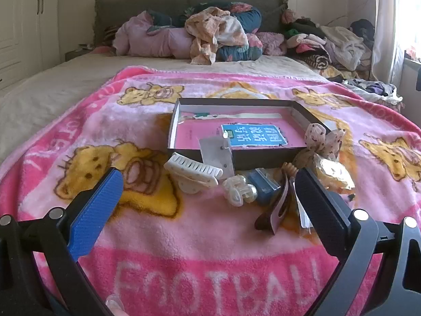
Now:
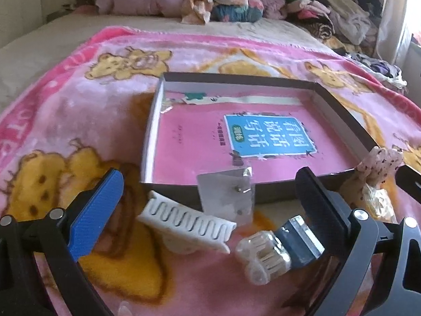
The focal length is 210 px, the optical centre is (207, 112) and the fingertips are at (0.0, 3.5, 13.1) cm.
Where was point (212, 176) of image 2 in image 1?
[207, 140]
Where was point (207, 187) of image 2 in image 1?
[204, 147]
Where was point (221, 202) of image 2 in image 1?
[212, 157]
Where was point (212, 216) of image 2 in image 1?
[208, 164]
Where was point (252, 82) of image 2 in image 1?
[243, 104]
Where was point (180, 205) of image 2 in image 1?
[190, 159]
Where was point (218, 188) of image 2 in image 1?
[210, 147]
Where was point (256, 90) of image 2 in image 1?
[247, 109]
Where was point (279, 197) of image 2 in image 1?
[253, 163]
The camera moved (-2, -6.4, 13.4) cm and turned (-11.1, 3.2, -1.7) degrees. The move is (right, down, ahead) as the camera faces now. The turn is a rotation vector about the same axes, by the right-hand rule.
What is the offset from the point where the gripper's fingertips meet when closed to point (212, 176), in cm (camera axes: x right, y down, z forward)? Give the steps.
Same point in image 1: (207, 140)
Lens distortion: small
Without the rotation = (207, 140) rotated by (11.1, -3.2, 1.7) degrees = (195, 99)
Disparity in y = 99 − 176 = -77 px
Pixels from centre = 99 − 112 = -13 px
Depth = (focal length × move down − pixels from centre × move ahead) ÷ disparity = (210 × (-6.4) − (-13) × 13.4) ÷ (-77) = (-1344 − (-174.2)) ÷ (-77) = -1169.8 ÷ (-77) = 15.2 cm
Right of the camera ≈ 0.4 cm
Down from the camera ≈ 4.8 cm
Offset = (right, down, depth) − fingertips = (0.4, 4.8, 15.2) − (0.0, 3.5, 13.1) = (0.4, 1.3, 2.1) cm
Would the fingertips close on that exact spot? no
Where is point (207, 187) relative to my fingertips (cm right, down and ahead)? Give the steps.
Same point in image 1: (204, 147)
Lens distortion: small
Without the rotation = (204, 147) rotated by (11.1, -3.2, 1.7) degrees = (192, 106)
Disparity in y = 106 − 187 = -81 px
Pixels from centre = 106 − 112 = -6 px
Depth = (focal length × move down − pixels from centre × move ahead) ÷ disparity = (210 × (-6.4) − (-6) × 13.4) ÷ (-81) = (-1344 − (-80.4)) ÷ (-81) = -1263.6 ÷ (-81) = 15.6 cm
Right of the camera ≈ 0.0 cm
Down from the camera ≈ 5.8 cm
Offset = (right, down, depth) − fingertips = (0.0, 5.8, 15.6) − (0.0, 3.5, 13.1) = (0.0, 2.3, 2.5) cm
Would the fingertips close on that exact spot? no
